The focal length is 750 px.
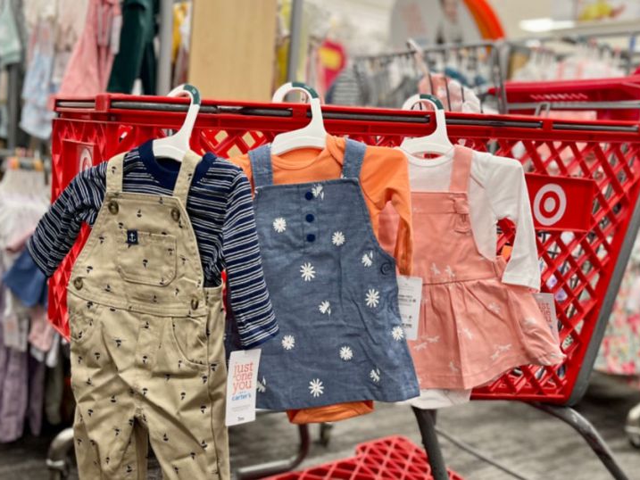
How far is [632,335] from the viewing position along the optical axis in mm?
3501

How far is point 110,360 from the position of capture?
1.23m

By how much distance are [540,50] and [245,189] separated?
328 cm

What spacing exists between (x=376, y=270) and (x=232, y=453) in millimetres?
1865

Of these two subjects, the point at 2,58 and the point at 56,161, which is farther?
the point at 2,58

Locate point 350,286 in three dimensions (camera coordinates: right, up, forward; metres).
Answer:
(0.05, -0.08, 1.24)

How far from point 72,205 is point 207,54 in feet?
3.74

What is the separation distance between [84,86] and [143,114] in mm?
1571

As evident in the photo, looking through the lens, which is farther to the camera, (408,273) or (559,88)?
(559,88)

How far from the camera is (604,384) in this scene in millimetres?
4255

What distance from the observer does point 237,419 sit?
1172 millimetres

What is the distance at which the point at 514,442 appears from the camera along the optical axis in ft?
10.5

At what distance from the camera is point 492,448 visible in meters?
3.13

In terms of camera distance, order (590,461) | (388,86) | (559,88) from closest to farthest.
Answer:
(559,88) → (590,461) → (388,86)

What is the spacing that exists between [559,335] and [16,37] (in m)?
2.71

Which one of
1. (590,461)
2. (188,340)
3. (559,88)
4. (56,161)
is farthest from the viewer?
(590,461)

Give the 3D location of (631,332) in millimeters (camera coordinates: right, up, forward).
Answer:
(1473, -437, 3503)

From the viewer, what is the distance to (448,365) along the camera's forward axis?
53.5 inches

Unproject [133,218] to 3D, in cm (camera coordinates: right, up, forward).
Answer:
(-29, 3, 119)

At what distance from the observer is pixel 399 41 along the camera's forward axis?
485 cm

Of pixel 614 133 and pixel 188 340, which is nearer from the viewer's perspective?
pixel 188 340

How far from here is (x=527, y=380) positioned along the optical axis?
4.95 feet

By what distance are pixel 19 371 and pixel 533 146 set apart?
2.18 meters
